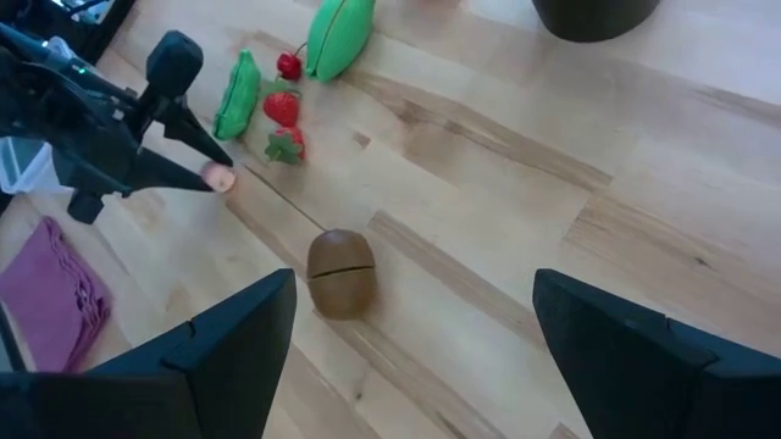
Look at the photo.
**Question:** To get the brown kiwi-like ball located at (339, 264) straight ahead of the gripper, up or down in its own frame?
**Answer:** down

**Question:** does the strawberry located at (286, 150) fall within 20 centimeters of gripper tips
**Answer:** no

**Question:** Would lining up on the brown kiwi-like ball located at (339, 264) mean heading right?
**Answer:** no

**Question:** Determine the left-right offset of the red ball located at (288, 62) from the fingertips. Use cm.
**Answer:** left 10.8 centimeters

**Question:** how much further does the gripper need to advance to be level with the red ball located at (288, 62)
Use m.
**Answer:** roughly 0.314 meters

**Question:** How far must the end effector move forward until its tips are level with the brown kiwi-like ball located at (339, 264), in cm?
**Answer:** roughly 14.7 centimeters

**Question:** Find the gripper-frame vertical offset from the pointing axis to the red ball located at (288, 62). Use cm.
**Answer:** up 6.1 centimeters

